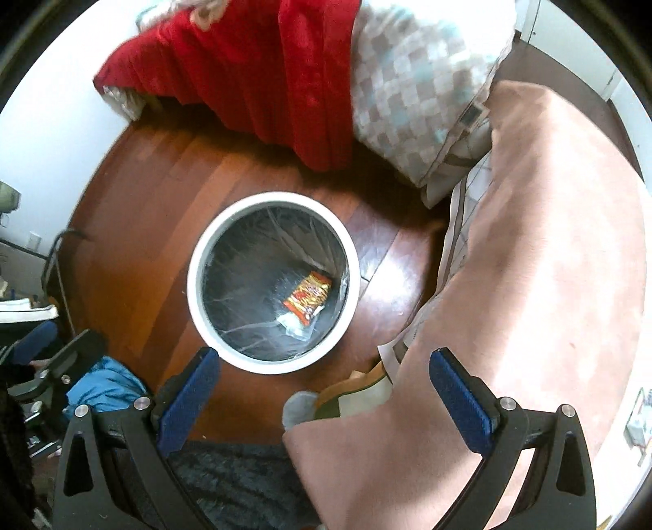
Estimate depth: the pink blanket at (530,265). Report lengths in cm. Number only.
Answer:
13.0
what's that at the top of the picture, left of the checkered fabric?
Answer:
it's a red blanket or piece of cloth hanging down.
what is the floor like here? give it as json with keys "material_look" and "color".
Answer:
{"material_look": "wood planks", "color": "reddish brown"}
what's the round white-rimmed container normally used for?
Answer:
holding trash
